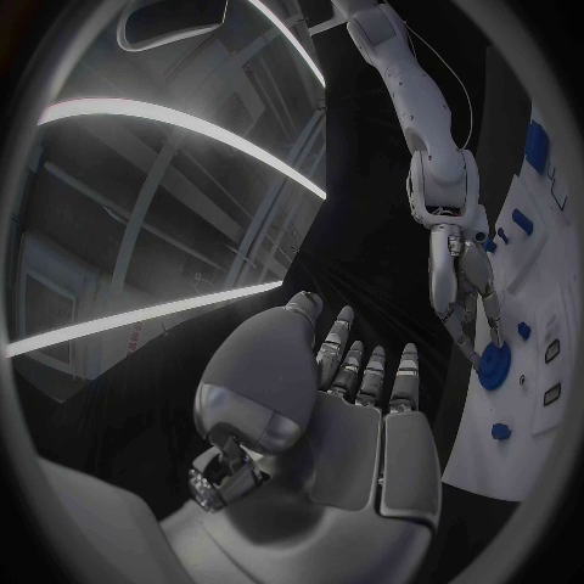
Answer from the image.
(1) need distance the spot at (x=186, y=276) to the spot at (x=218, y=226)
In m, please. Number only.
Solution: 0.74
(2) What's the depth to the spot at (x=187, y=254) in m? Number only.
Solution: 2.00
(3) Range to the spot at (x=218, y=226) in m? Number only.
Solution: 2.16
(4) Where along the depth axis is the spot at (x=225, y=197), counting from the camera in m? Number only.
Solution: 2.13
(5) Measure the straight-line distance from the spot at (x=187, y=254) to the spot at (x=225, y=151). In m, please. Number only.
Solution: 1.31
(6) Not the pixel distance, the real one: how far is the spot at (x=157, y=292) from the spot at (x=190, y=236) in m? Number only.
Solution: 0.80
(7) Taking 3 m as the threshold, is the spot at (x=190, y=236) beyond it from the camera? True or false?
Solution: false
(8) How far away from the viewer does the spot at (x=225, y=151) sit in m? Number only.
Solution: 1.91
